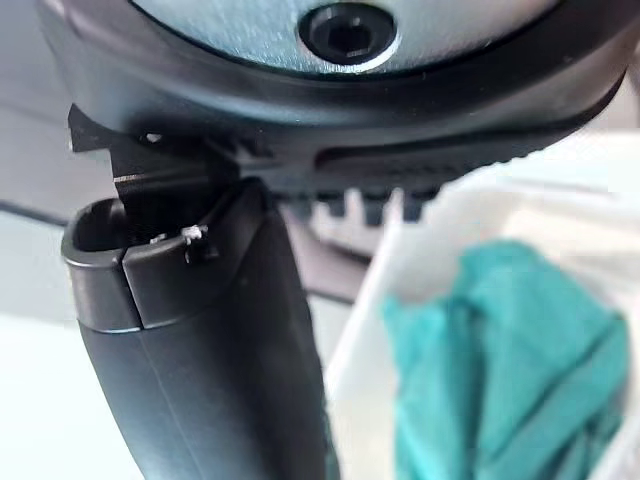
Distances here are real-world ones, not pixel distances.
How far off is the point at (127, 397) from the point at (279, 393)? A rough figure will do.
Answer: 3 cm
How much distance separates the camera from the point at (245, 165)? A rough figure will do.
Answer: 7 cm
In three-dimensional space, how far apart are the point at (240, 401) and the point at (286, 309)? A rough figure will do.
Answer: 2 cm
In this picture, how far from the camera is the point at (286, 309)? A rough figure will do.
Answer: 7 cm
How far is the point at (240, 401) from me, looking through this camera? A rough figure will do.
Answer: 6 cm
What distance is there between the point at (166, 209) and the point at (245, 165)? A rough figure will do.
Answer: 2 cm
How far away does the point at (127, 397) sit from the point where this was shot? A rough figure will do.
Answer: 6 cm
